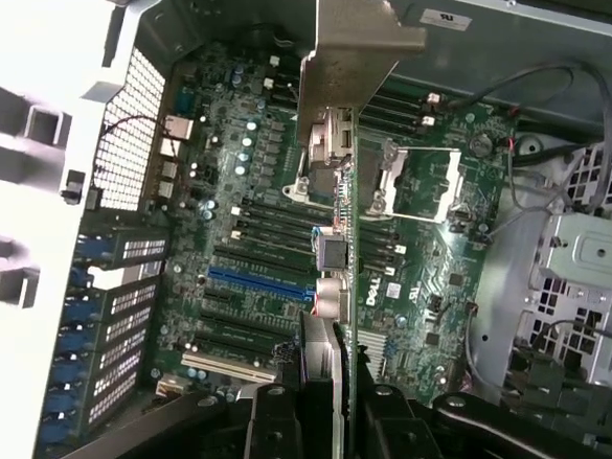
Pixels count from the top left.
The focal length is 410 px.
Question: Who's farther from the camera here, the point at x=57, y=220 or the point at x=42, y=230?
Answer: the point at x=42, y=230

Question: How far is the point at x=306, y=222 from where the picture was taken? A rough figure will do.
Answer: ~376 mm

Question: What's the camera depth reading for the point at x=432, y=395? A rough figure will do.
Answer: ~377 mm

